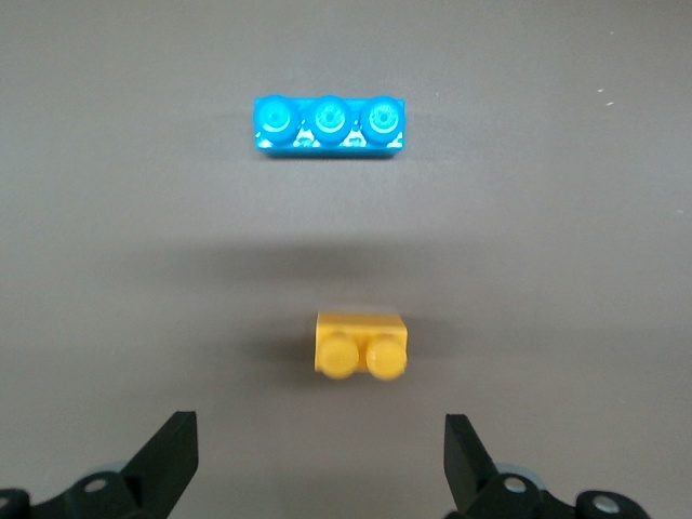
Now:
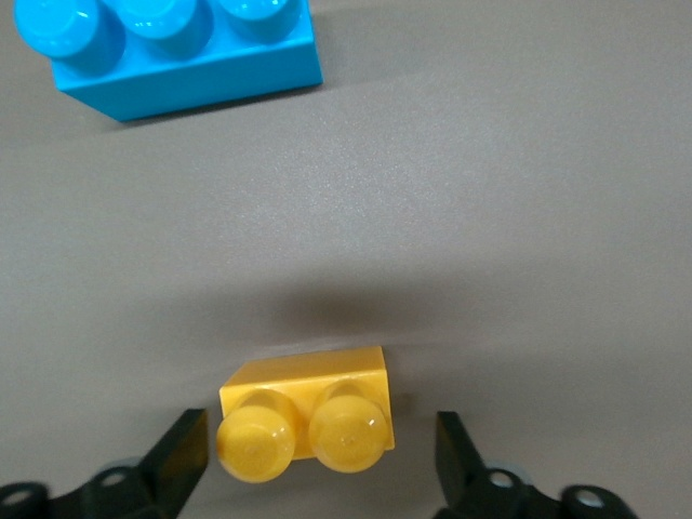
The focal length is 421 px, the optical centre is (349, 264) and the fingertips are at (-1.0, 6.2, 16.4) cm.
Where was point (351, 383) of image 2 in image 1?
[387, 334]
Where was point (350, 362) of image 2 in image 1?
[385, 322]
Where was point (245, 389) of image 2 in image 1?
[331, 329]
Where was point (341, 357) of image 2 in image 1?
[378, 319]
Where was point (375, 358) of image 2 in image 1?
[398, 321]
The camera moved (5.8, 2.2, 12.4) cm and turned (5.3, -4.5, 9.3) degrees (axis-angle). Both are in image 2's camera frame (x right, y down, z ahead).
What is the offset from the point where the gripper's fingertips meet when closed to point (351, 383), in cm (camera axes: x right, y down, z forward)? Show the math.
Match in image 1: (387, 334)
Lens distortion: small
Corrected for the turn = (387, 334) rotated by (-5.3, 4.5, -9.3) degrees = (436, 366)
Parallax in x = 436 - 351 = 85 px
Pixels from centre = 436 - 349 = 87 px
Depth = (focal length · move right - pixels from centre · move ahead) / parallax = (421 · 5.8 - 87 · 12.4) / 85 = (2441.8 - 1078.8) / 85 = 1363 / 85 = 16.0 cm
Right of the camera = (x - centre x) · depth / focal length = (351 - 349) · 16.0 / 421 = 0.1 cm
Down from the camera = (y - centre y) · depth / focal length = (383 - 264) · 16.0 / 421 = 4.5 cm
Offset = (right, down, depth) - fingertips = (0.1, 4.5, 16.0) - (-1.0, 6.2, 16.4) = (1.1, -1.7, -0.4) cm
Between the fingers? maybe
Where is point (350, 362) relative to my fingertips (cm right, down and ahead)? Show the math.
Match in image 1: (385, 322)
Lens distortion: small
Corrected for the turn = (385, 322) rotated by (-5.3, 4.5, -9.3) degrees = (432, 353)
Parallax in x = 432 - 350 = 82 px
Pixels from centre = 432 - 349 = 83 px
Depth = (focal length · move right - pixels from centre · move ahead) / parallax = (421 · 5.8 - 83 · 12.4) / 82 = (2441.8 - 1029.2) / 82 = 1412.6 / 82 = 17.2 cm
Right of the camera = (x - centre x) · depth / focal length = (350 - 349) · 17.2 / 421 = 0.0 cm
Down from the camera = (y - centre y) · depth / focal length = (362 - 264) · 17.2 / 421 = 4.0 cm
Offset = (right, down, depth) - fingertips = (0.0, 4.0, 17.2) - (-1.0, 6.2, 16.4) = (1.0, -2.2, 0.8) cm
Between the fingers? no
